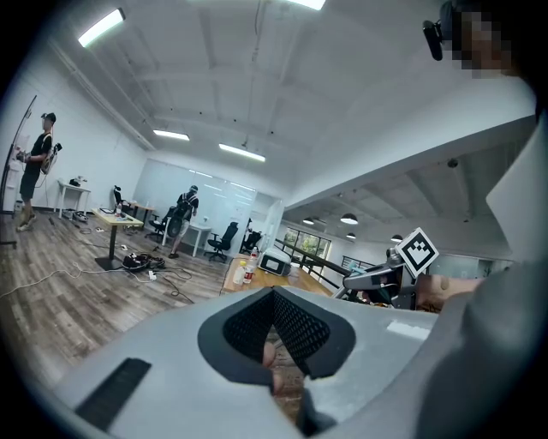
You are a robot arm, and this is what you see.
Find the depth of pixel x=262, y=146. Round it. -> 3.6 metres
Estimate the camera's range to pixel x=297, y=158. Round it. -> 3.7 metres
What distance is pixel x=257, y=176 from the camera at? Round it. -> 4.3 metres
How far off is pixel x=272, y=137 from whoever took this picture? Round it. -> 3.3 metres
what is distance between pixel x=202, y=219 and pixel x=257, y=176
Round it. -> 2.3 metres
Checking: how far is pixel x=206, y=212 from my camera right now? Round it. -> 3.9 metres
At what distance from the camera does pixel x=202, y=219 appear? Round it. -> 3.8 metres
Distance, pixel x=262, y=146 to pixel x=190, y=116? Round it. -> 2.4 metres
